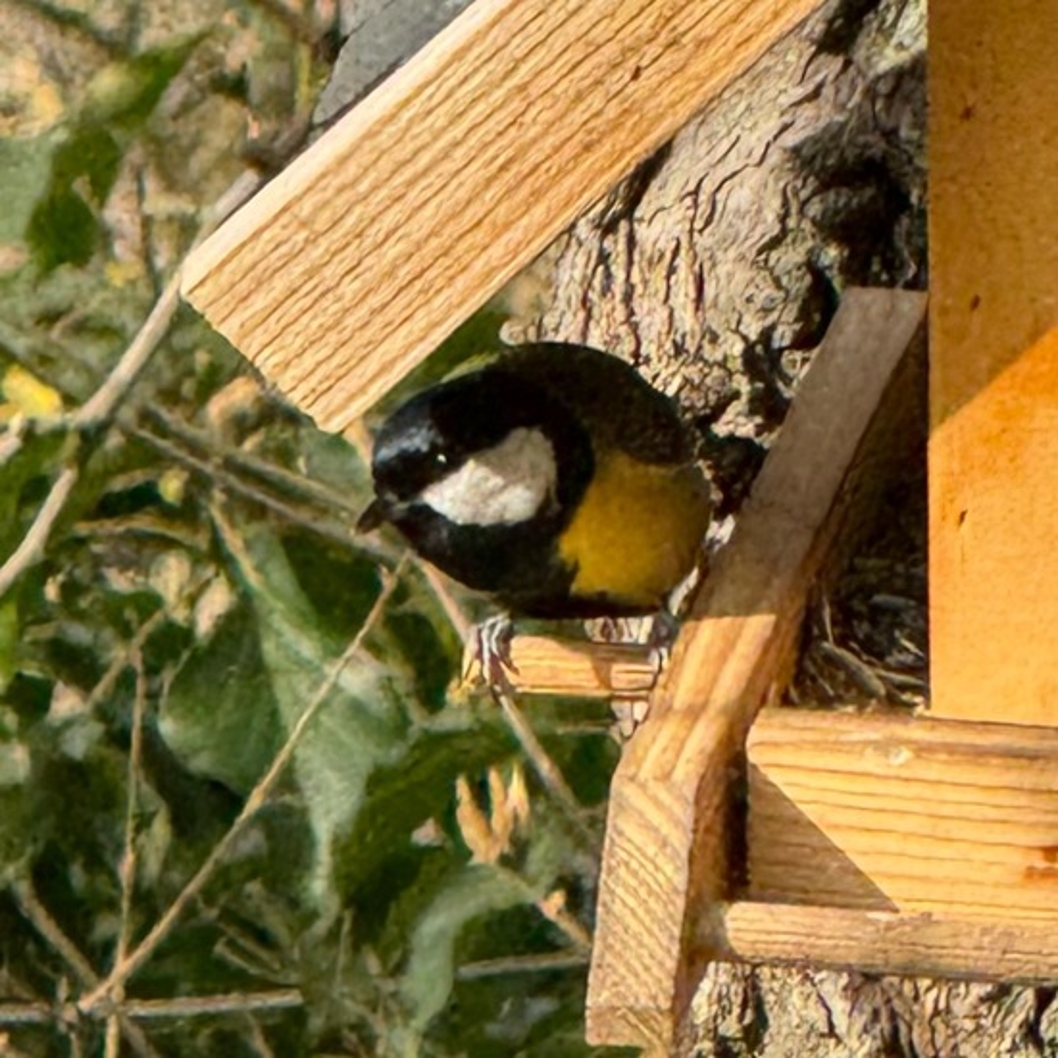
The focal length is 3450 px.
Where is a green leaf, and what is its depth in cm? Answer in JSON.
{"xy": [301, 680], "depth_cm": 79.7}
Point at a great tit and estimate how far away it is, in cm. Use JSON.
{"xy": [547, 485], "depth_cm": 75.3}
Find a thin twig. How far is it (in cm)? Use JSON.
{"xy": [241, 820], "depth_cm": 82.4}
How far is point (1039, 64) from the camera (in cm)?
63.2
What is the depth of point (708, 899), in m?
0.601
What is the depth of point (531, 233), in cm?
58.0
